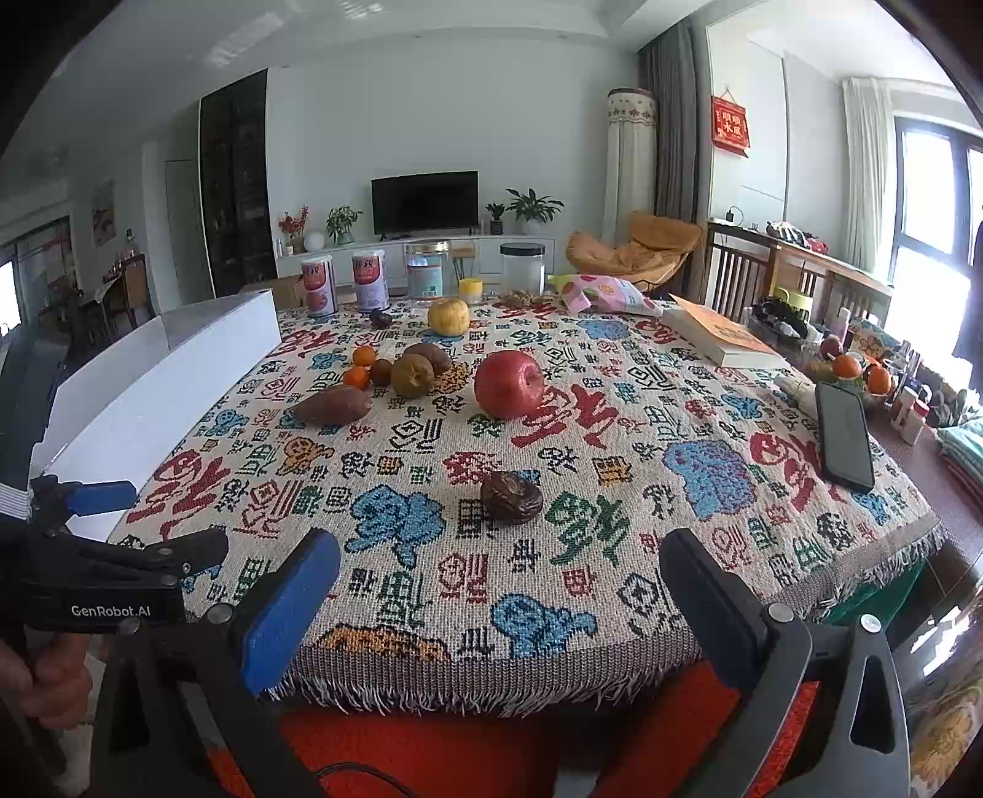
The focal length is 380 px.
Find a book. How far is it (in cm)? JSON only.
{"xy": [722, 350], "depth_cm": 48.2}
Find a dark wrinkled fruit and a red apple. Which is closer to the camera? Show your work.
Dark wrinkled fruit: at (510, 497), depth ≈ 25.3 cm
Red apple: at (510, 386), depth ≈ 34.0 cm
Depths: 25.3 < 34.0
Closer to the camera: dark wrinkled fruit
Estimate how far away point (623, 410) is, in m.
0.39
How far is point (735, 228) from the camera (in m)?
1.74
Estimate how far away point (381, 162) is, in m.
2.44
